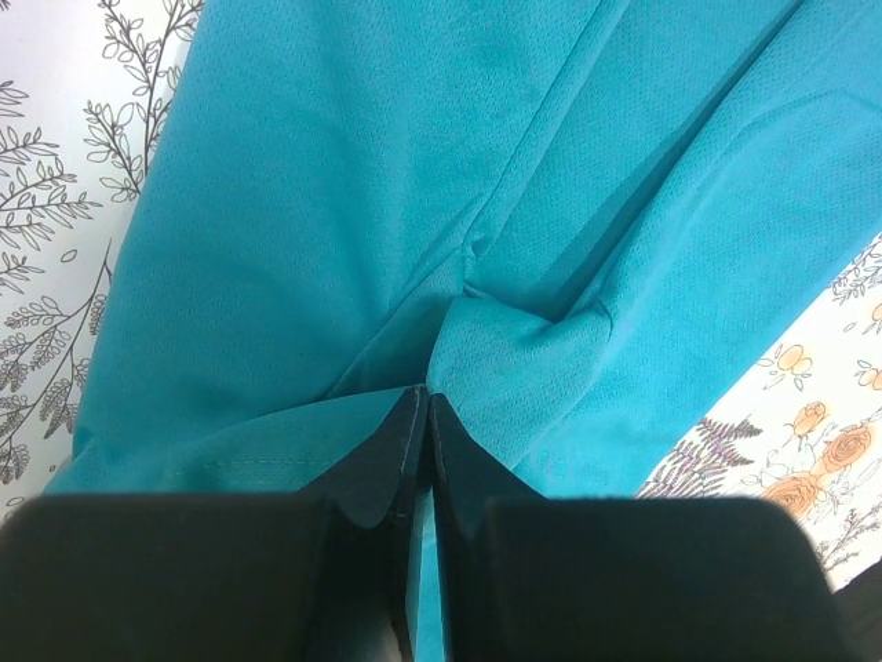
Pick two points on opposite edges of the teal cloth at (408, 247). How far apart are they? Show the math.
Physical size ≈ 25.5 cm
Edge pixels: (123, 247), (860, 247)
Apparent size = 860 − 123 = 737 px
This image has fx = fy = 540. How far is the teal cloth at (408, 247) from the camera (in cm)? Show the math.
Depth = focal length × physical size / apparent size = 540 × 25.5 / 737 = 18.7 cm
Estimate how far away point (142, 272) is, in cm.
15.6
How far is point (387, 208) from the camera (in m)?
0.160
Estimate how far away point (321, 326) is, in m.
0.175
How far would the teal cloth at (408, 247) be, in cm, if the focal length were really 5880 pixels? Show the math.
Depth = focal length × physical size / apparent size = 5880 × 25.5 / 737 = 203.4 cm
